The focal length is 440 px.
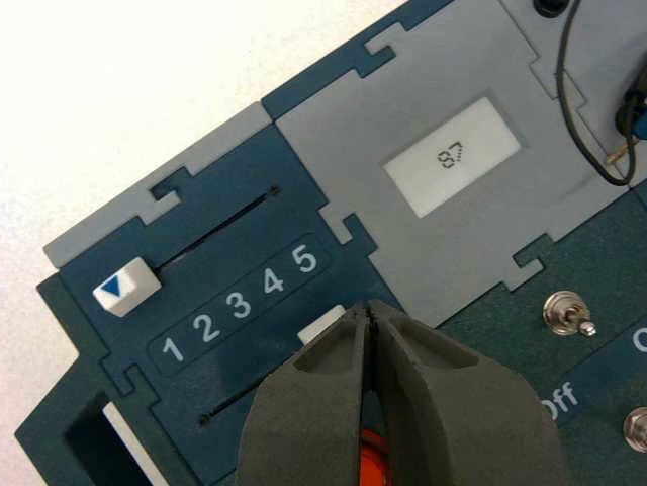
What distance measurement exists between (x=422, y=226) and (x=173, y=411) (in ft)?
0.381

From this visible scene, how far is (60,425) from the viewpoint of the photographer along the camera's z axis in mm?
165

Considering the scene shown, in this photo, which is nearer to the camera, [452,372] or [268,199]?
[452,372]

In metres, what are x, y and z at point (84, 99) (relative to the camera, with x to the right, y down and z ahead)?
(-0.098, -0.059, 0.182)

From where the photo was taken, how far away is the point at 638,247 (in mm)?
162

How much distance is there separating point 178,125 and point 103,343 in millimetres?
89

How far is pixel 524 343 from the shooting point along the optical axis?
162 mm

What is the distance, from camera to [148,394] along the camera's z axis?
0.164m

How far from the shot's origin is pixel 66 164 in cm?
18.1

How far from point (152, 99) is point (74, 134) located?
0.035 metres

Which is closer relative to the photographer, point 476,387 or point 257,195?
point 476,387

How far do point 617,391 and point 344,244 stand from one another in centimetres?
11.8

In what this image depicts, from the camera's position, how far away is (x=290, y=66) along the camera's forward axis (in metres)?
0.177

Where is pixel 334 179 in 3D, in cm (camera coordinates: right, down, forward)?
(0.4, -2.4, 16.7)

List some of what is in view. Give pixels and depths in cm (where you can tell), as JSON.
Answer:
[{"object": "bottom slider", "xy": [322, 324]}, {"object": "pale display", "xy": [453, 156], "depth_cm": 16.6}]

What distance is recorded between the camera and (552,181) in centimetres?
16.5

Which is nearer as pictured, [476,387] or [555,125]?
[476,387]

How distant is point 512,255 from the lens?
16.4 cm
